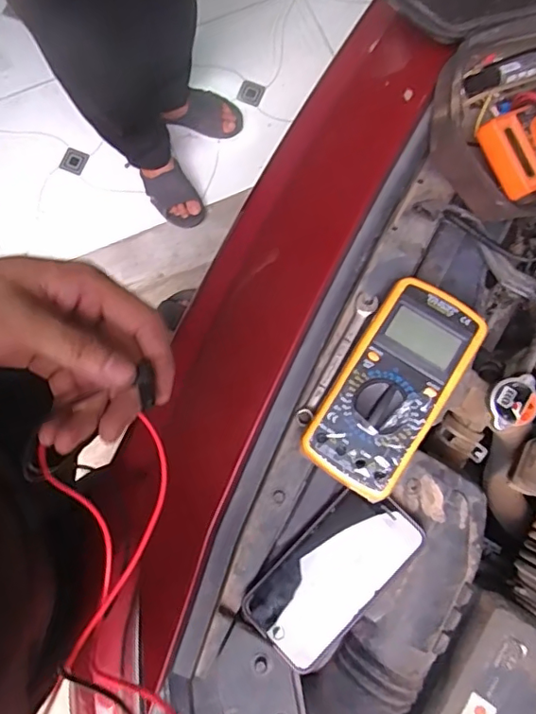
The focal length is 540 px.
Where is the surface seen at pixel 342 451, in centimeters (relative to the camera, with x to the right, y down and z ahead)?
(6.3, 8.0, 46.8)

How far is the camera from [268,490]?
503 millimetres

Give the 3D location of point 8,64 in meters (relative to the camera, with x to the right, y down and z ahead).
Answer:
(-0.718, -0.807, 1.438)

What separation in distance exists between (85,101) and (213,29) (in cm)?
69.7

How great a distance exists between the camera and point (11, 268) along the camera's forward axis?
28.7cm

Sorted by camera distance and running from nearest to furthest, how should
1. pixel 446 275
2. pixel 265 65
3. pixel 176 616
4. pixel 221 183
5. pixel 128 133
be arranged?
pixel 176 616, pixel 446 275, pixel 128 133, pixel 221 183, pixel 265 65

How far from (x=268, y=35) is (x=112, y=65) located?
766 millimetres

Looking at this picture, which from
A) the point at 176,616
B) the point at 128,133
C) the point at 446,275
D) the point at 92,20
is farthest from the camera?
the point at 128,133

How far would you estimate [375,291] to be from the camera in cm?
52.4

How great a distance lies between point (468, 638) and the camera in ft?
1.780

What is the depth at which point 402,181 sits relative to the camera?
1.633 feet

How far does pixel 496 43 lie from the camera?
0.482 meters

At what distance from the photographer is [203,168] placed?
4.606 ft

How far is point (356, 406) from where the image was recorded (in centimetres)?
47.6

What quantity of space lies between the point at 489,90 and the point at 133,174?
1067mm

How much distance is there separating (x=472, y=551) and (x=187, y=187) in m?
1.107

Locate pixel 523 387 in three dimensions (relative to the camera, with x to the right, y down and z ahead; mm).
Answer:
(238, 27, 512)

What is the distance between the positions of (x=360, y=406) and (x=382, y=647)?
0.212 m

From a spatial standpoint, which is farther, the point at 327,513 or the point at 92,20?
the point at 92,20

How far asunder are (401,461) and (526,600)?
8.54 inches

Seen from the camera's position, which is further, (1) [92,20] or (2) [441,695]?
(1) [92,20]

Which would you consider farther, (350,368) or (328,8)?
(328,8)

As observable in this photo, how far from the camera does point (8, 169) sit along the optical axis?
1402 mm
